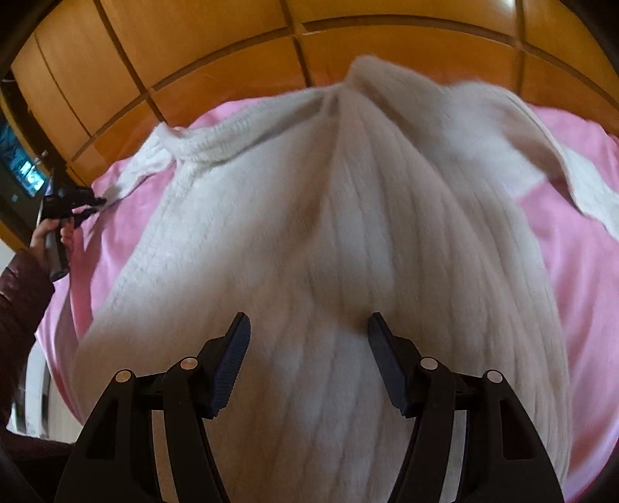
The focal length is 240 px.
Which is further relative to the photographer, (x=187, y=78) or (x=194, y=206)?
(x=187, y=78)

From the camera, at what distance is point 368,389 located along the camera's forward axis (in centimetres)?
10.5

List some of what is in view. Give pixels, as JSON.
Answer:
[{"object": "dark screen", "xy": [23, 170]}, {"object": "white ribbed knit sweater", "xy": [317, 240]}, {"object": "pink cloth", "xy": [573, 248]}]

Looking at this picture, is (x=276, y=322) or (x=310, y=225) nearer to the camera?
(x=276, y=322)

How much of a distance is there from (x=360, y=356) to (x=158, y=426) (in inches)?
5.69

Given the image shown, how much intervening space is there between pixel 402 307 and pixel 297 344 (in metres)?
0.060

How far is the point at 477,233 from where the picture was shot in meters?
0.130

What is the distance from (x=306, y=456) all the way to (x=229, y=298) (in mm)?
110

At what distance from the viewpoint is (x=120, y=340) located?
0.510 feet

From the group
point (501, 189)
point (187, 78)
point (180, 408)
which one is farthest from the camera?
point (187, 78)

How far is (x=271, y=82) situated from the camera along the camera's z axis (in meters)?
0.348

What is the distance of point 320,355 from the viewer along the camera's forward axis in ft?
0.391

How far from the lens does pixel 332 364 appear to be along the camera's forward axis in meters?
0.115

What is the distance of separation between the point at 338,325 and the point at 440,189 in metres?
0.111

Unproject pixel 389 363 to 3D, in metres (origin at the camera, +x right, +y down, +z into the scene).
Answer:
(0.031, 0.041, 0.085)

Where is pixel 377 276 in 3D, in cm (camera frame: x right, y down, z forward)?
(3.8, 1.0, 13.0)

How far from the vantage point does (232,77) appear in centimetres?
34.1

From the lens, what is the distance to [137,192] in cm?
31.4
